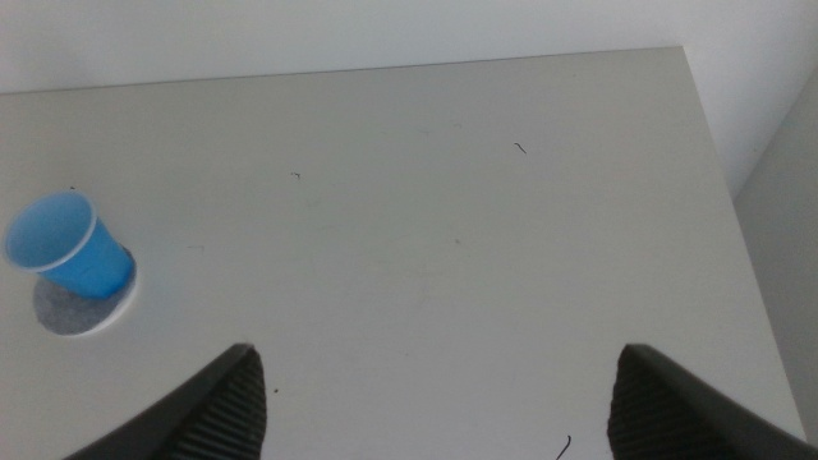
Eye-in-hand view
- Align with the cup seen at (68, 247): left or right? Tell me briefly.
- In this image, the cup seen at (68, 247) sits on the gripper's left.
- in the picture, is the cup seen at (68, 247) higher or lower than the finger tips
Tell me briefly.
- In the picture, the cup seen at (68, 247) appears higher than the finger tips.
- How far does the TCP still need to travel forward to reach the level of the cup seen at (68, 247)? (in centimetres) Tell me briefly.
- The approach-axis offset between the TCP and the cup seen at (68, 247) is 30.6 cm.
